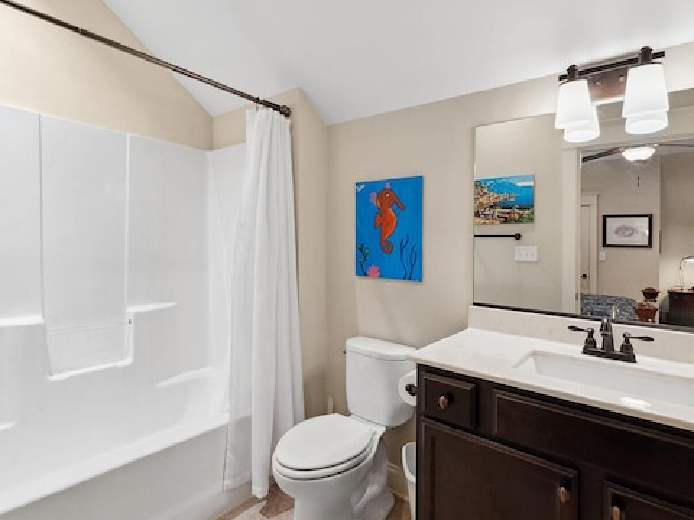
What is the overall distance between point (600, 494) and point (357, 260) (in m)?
1.48

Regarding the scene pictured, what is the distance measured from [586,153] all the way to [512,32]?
22.2 inches

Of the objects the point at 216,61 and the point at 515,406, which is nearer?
the point at 515,406

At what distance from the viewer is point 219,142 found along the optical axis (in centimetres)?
267

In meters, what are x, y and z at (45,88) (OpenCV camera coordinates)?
(-1.53, -0.87, 1.96)

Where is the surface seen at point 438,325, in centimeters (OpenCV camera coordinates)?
(46, 33, 198)

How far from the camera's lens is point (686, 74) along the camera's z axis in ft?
4.54

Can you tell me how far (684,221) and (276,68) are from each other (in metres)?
1.94

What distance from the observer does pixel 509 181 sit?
176 centimetres

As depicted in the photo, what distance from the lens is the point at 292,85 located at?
217 cm

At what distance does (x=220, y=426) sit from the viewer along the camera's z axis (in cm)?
194

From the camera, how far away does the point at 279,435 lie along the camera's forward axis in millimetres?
2129

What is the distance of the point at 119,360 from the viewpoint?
2.21m

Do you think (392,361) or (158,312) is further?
(158,312)

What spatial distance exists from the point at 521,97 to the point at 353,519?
1988 mm

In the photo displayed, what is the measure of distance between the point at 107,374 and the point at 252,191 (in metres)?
1.29

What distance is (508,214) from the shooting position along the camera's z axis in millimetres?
1766

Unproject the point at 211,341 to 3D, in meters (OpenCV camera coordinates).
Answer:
(-0.92, 0.55, 2.63)

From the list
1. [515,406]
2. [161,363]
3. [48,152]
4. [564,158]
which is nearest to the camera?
[515,406]

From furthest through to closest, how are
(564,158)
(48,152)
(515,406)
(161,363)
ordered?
(161,363) > (48,152) > (564,158) > (515,406)

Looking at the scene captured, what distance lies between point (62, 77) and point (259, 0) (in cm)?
114

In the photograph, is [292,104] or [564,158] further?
[292,104]

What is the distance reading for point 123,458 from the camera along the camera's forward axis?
1587 mm
